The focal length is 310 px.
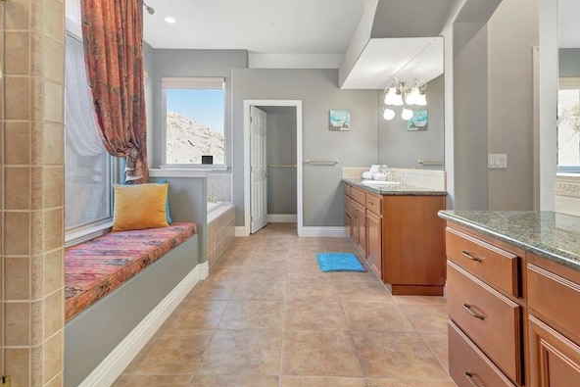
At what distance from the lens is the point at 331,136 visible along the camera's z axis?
15.6 ft

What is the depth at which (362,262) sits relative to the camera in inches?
138

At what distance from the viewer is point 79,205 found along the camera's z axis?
2418 millimetres

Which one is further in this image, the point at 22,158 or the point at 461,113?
the point at 461,113

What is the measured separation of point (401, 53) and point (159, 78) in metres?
3.55

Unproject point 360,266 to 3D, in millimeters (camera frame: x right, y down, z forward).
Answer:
(758, 781, 3326)

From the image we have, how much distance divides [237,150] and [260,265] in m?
2.03

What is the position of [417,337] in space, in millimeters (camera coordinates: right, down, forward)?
(799, 898, 1915)

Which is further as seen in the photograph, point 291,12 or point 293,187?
point 293,187

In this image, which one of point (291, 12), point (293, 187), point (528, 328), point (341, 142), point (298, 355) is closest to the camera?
point (528, 328)

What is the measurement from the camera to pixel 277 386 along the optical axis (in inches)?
58.7

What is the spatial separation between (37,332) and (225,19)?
149 inches

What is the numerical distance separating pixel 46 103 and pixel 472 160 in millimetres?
2629

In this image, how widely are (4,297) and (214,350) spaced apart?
1.06 m

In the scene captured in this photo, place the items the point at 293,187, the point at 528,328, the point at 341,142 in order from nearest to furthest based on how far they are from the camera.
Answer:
1. the point at 528,328
2. the point at 341,142
3. the point at 293,187

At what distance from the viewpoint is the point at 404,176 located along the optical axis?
3753 mm

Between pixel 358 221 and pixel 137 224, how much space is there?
2304mm

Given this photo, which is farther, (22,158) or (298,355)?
(298,355)

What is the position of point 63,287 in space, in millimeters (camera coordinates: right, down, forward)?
(-846, 351, 1182)

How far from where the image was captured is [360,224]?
3.51 m

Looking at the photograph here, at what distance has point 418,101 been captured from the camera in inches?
128

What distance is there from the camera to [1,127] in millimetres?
1054

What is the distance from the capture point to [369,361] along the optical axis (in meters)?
1.68
